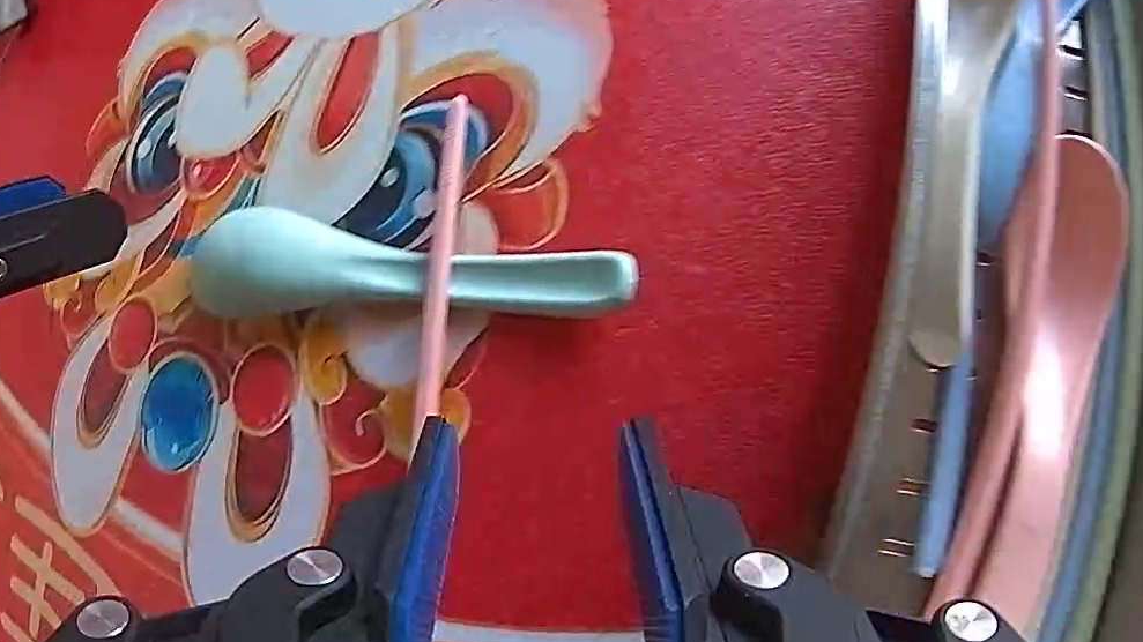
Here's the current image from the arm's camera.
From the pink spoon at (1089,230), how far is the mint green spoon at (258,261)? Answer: about 23.4 cm
